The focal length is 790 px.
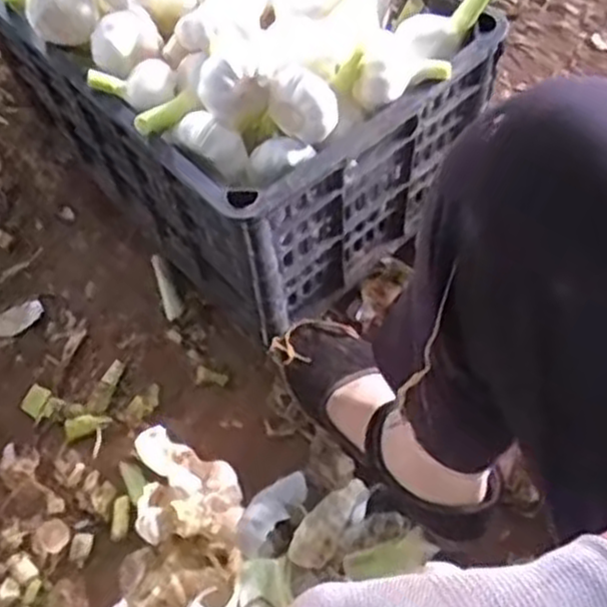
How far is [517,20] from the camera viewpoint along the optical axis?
0.895 metres

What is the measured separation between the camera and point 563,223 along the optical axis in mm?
346

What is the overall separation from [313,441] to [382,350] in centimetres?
15.1

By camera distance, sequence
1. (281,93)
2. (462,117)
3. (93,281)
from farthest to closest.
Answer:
(93,281) → (462,117) → (281,93)

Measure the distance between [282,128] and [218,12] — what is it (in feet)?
0.379

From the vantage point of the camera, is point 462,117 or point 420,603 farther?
point 462,117

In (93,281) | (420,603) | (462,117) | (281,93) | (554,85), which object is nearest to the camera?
(420,603)

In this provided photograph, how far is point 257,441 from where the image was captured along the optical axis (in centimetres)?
70.9

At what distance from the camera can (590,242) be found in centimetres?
34.5

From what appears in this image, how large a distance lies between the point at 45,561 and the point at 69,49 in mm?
422

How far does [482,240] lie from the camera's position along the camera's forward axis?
356mm

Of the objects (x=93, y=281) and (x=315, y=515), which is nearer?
(x=315, y=515)

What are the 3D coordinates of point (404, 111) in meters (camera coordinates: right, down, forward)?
(0.078, -0.149, 0.606)

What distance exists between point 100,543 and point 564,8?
735mm

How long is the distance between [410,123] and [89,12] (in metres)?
0.276

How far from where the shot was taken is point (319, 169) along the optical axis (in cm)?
58.6

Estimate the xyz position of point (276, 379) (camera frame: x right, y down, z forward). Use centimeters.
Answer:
(-2.4, 6.9, 73.2)

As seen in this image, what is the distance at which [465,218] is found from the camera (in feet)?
1.173

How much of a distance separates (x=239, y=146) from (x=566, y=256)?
0.314 m

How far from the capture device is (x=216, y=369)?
738 millimetres

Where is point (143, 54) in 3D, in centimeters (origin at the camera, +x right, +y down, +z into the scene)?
(-13.3, -20.7, 64.6)

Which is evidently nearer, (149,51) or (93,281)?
(149,51)

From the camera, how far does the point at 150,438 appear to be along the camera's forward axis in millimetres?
684
